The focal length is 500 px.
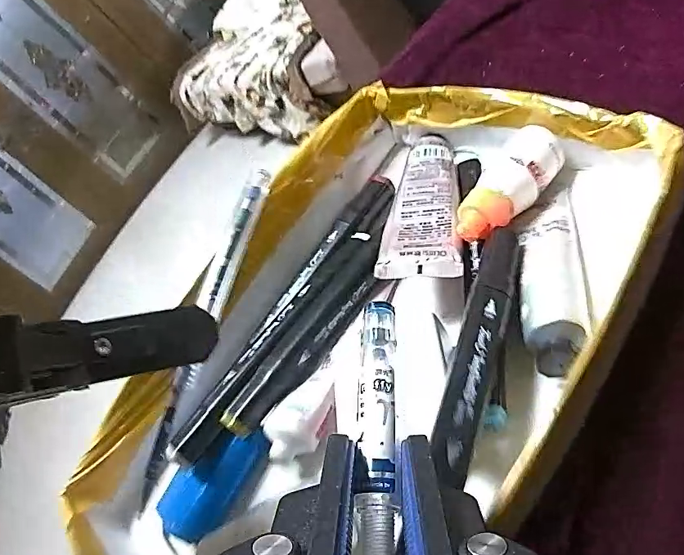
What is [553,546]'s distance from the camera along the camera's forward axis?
0.134 m

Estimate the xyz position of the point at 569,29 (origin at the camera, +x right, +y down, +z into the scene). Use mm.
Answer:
(149, -172, 287)

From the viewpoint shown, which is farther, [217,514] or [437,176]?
[437,176]

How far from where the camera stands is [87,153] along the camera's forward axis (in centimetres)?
258.5

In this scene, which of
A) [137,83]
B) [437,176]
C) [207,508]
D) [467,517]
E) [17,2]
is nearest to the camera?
[467,517]

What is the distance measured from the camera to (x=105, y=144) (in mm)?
2633

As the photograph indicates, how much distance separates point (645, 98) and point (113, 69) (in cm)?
297.8

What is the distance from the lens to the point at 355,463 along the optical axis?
4.40 inches

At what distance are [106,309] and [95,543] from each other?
2287 millimetres

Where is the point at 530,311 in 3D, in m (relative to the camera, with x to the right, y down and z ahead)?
(0.064, 0.011, 0.164)

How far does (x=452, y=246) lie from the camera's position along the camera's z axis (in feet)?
0.650

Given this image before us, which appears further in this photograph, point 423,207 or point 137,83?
point 137,83

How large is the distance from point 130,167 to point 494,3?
9.189 feet

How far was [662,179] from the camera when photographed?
0.147m

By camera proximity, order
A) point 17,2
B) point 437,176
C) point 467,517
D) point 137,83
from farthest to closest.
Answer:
point 137,83
point 17,2
point 437,176
point 467,517

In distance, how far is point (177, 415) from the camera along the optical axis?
21.5cm

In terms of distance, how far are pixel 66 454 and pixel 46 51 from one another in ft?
6.924

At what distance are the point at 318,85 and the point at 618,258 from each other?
1519 millimetres

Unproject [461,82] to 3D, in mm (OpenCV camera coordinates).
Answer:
(77, -131, 311)

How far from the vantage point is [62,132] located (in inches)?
96.74

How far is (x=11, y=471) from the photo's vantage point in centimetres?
211.8

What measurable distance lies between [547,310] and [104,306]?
8.097ft

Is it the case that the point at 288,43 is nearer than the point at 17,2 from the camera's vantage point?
Yes
